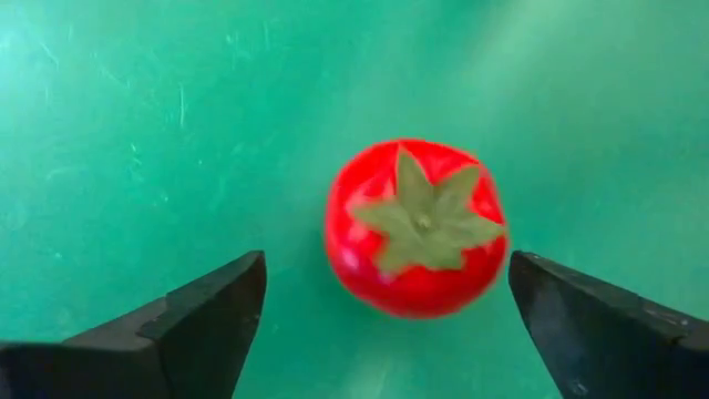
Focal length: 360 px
how far ahead along the gripper direction is the tomato @ (415, 226)
Measure in centimetres. Number only.
1.0
The tomato @ (415, 226) is the target. How far do I shift sideways and vertically to align in centimetres?
0.9 right, 0.9 up
